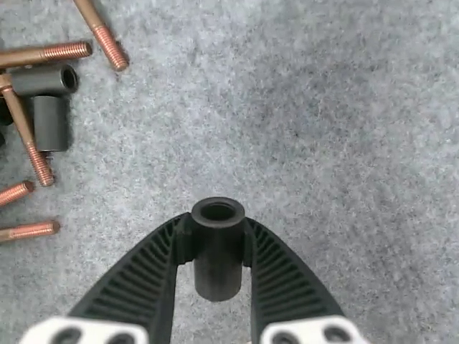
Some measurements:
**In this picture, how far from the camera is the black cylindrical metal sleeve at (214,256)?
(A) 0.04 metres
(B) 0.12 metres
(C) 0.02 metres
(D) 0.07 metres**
(B) 0.12 metres

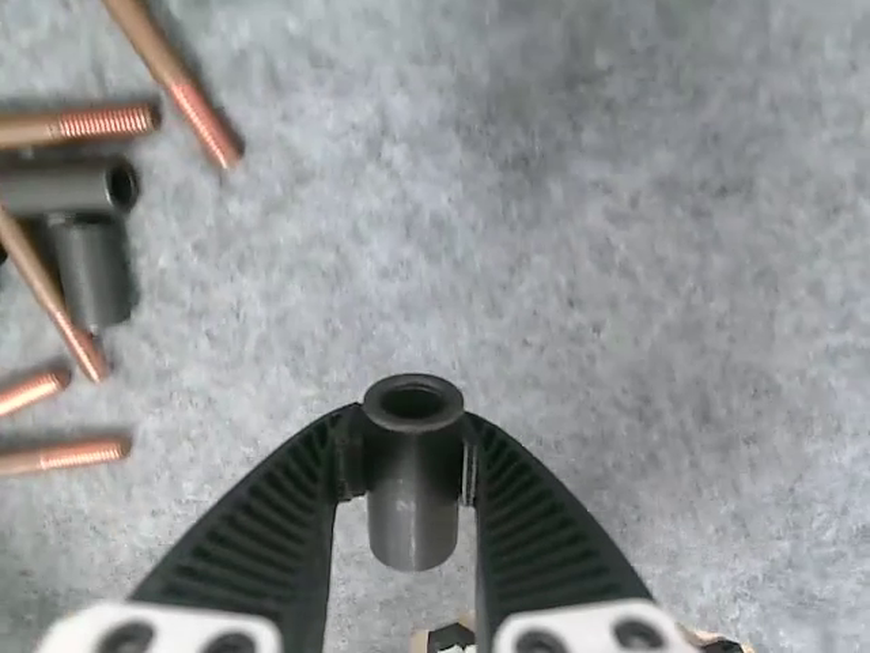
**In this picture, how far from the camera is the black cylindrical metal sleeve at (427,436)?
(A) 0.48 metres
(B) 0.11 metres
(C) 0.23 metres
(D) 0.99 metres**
(B) 0.11 metres

